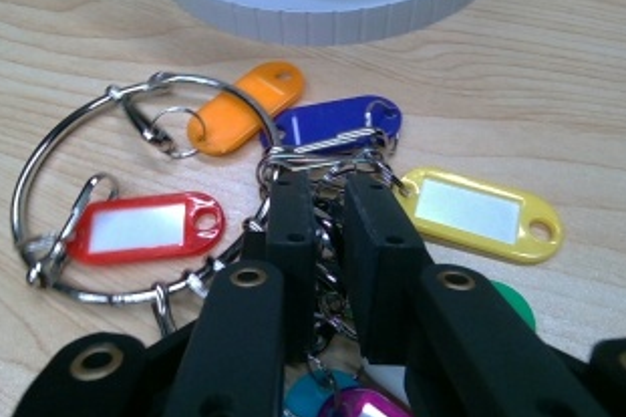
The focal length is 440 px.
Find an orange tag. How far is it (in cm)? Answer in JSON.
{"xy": [272, 81], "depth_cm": 16.0}
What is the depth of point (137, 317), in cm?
12.2
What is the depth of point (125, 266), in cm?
13.1
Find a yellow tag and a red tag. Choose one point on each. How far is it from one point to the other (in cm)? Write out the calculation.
Yellow tag: pixel (478, 214), depth ≈ 12.3 cm
Red tag: pixel (149, 228), depth ≈ 13.2 cm
Gap in the image plane ≈ 9.5 cm
Depth gap = 13.2 - 12.3 = 0.9 cm
Distance = sqrt(gap in the image plane^2 + depth gap^2) = sqrt(9.5^2 + 0.9^2) = 9.5 cm
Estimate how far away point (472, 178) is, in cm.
12.9
